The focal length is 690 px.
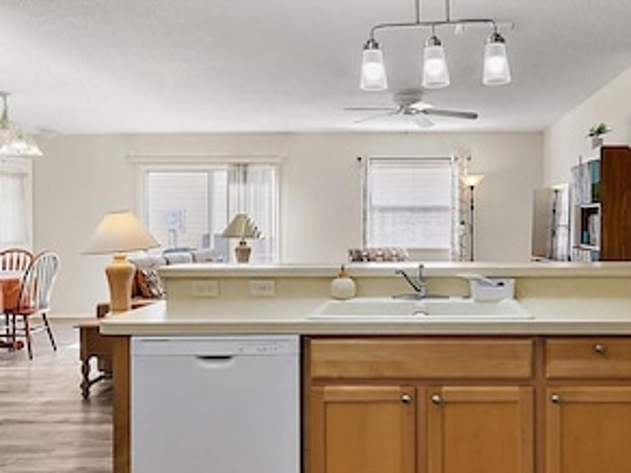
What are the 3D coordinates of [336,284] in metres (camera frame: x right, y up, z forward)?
(0.10, -0.20, 3.01)

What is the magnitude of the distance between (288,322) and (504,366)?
30.2 inches

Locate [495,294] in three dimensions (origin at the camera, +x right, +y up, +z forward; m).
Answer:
(0.76, -0.24, 2.84)

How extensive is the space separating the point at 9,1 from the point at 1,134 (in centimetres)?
284

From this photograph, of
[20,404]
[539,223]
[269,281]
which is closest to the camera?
[269,281]

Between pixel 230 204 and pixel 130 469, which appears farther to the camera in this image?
pixel 230 204

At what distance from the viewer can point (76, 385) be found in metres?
5.60

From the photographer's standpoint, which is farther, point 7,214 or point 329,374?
point 7,214

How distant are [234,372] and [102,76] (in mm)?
3735

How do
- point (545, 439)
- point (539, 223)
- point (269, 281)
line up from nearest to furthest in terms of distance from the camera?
point (545, 439)
point (269, 281)
point (539, 223)

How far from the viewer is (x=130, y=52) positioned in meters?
4.73

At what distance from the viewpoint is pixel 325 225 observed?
351 inches

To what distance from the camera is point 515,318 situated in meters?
2.40

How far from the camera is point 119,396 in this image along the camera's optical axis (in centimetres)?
259

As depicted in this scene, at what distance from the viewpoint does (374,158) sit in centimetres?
876

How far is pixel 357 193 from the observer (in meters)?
8.82

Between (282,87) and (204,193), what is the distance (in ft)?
11.7

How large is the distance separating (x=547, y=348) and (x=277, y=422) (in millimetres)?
973

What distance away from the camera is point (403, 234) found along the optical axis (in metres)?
8.83

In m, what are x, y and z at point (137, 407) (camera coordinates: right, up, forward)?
(-0.60, -0.59, 2.57)

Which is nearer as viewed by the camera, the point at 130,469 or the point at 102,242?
the point at 130,469

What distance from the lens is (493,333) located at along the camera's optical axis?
7.68ft

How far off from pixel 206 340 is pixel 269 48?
100 inches
